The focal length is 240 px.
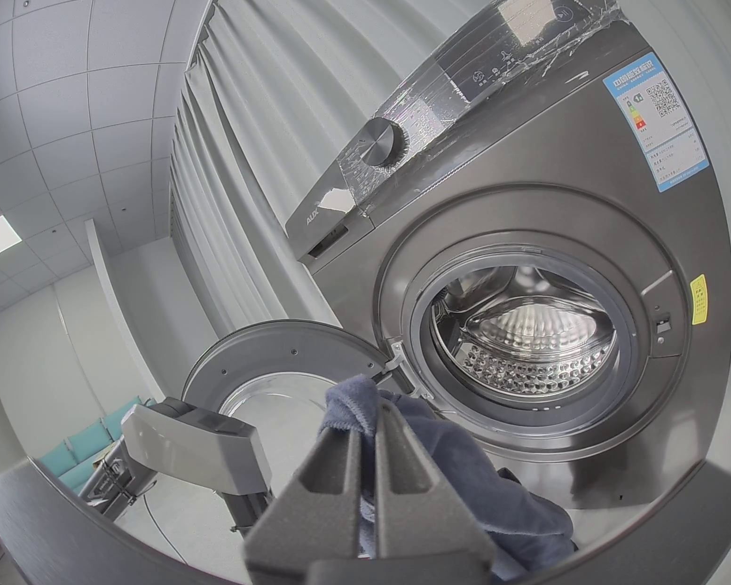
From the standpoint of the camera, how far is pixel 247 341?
385 millimetres

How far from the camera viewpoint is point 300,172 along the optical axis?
1.085m

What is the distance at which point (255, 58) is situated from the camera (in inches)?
36.63

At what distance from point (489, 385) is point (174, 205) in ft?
13.277

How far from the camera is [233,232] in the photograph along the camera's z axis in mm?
1486

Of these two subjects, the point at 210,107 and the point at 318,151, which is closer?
the point at 318,151

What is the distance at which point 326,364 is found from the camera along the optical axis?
0.405 m

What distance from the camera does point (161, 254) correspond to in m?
3.399

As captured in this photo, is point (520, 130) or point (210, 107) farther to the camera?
point (210, 107)

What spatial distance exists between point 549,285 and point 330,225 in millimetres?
492

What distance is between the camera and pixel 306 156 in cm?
101.9

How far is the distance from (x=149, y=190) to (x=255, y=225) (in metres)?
2.642

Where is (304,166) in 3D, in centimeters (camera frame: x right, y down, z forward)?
(-28.9, -59.6, 105.5)

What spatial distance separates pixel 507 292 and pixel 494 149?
1.438 ft

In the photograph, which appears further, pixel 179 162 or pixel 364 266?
pixel 179 162

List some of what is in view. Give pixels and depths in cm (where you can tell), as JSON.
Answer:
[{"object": "washing machine", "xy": [522, 191], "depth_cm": 21.1}, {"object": "blue garment", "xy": [483, 492]}, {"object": "perforated steel drum", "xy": [525, 338], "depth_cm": 56.1}]

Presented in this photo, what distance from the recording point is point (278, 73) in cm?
90.0

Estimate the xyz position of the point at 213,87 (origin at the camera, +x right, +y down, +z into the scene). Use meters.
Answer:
(-1.149, -1.515, 1.271)
